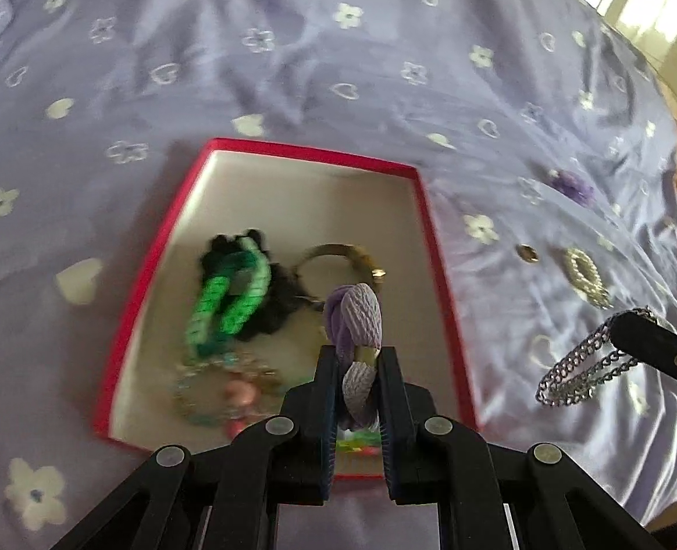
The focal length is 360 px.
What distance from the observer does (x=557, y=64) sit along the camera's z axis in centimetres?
49.1

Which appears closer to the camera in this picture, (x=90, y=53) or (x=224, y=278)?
(x=224, y=278)

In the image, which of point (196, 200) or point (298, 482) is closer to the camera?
point (298, 482)

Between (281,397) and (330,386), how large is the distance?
11.7 cm

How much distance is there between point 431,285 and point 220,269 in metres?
0.16

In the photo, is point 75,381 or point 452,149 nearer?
point 75,381

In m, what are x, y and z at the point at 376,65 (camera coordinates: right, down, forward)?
(0.053, -0.311, 0.468)

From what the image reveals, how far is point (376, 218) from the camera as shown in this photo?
0.32m

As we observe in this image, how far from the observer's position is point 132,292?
19.8 centimetres

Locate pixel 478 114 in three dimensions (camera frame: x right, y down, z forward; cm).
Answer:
(22.7, -26.1, 51.1)

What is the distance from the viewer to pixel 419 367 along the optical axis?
23.3 cm

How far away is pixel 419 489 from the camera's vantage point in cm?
6.6

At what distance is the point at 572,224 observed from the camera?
41.7cm

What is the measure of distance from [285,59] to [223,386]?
428 millimetres

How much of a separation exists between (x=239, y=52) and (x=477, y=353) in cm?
45.4

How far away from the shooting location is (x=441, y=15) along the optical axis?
0.46 meters

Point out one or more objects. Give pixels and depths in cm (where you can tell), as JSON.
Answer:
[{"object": "bead bracelet", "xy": [221, 383]}, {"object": "red box", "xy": [434, 245], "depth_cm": 28.2}, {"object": "gold ring", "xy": [349, 252]}, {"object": "green band", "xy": [227, 300]}, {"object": "lilac woven bracelet", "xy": [358, 314]}]

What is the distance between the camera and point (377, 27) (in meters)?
0.45
